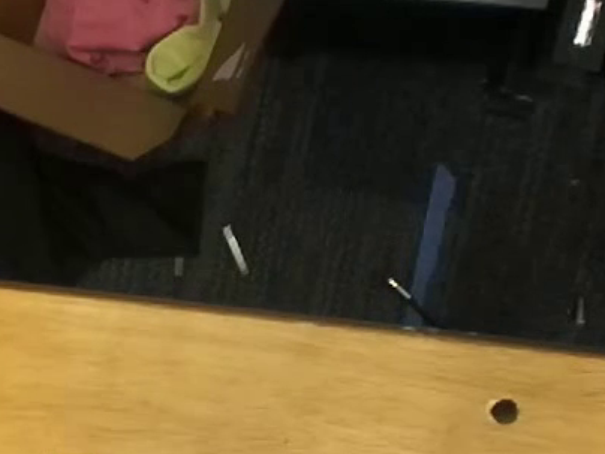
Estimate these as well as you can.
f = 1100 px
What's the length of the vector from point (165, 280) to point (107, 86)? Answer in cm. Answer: Estimated: 30.9 cm.
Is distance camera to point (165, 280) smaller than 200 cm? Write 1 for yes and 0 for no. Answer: 1
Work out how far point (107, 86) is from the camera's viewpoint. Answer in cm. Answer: Around 111.1 cm.
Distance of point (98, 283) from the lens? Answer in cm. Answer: It's roughly 133.9 cm from the lens.
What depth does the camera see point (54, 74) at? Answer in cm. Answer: Close to 110.5 cm.
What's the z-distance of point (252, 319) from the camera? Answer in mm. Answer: I'd estimate 408 mm.
